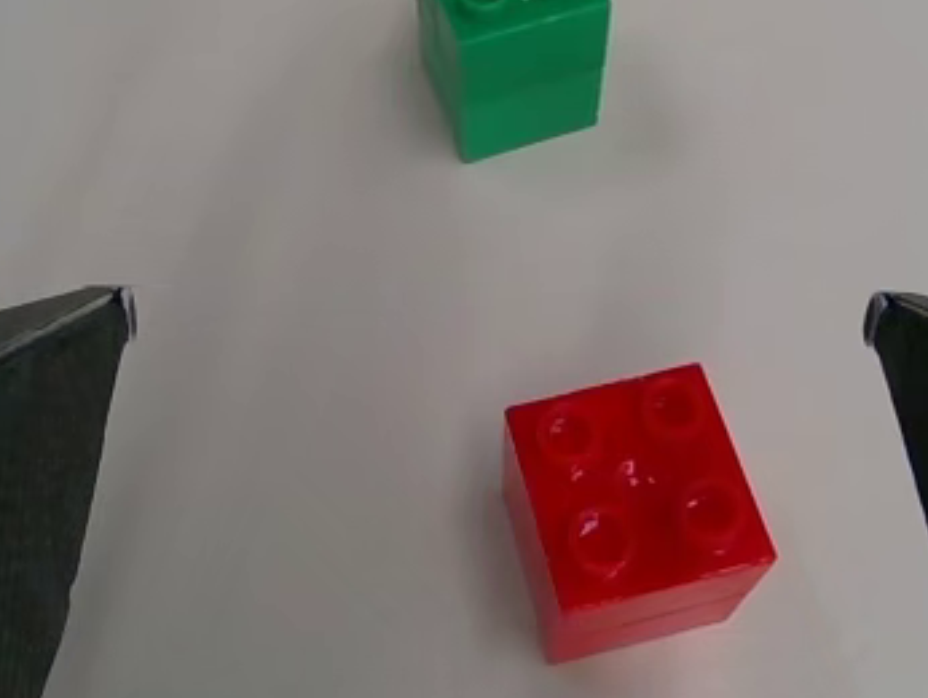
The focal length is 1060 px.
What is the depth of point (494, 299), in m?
0.20
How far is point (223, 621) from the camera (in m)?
0.17
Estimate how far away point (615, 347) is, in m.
0.20
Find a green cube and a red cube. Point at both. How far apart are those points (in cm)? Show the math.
Green cube: pixel (513, 9), depth ≈ 19.5 cm
Red cube: pixel (645, 540), depth ≈ 14.3 cm
Offset in the image plane ≈ 8.4 cm
Depth offset = 19.5 - 14.3 = 5.2 cm
Distance = √(offset in the image plane² + depth offset²) = √(8.4² + 5.2²) = 9.9 cm
